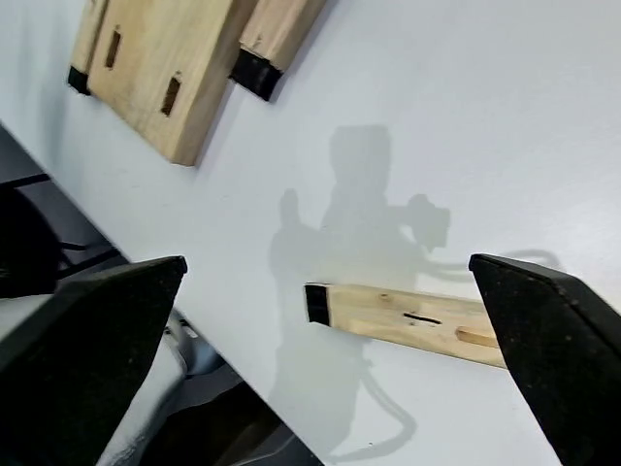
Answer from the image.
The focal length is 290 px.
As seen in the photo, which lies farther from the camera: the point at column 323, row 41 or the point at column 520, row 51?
the point at column 323, row 41
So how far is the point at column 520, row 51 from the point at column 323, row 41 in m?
0.129 metres
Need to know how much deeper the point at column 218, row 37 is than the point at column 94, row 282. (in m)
0.158 metres
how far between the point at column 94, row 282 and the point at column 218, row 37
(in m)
0.233 metres
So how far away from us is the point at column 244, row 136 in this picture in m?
0.261 metres
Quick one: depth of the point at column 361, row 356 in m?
0.248 metres
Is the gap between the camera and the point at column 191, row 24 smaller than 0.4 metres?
yes
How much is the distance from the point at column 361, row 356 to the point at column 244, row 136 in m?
0.216 metres
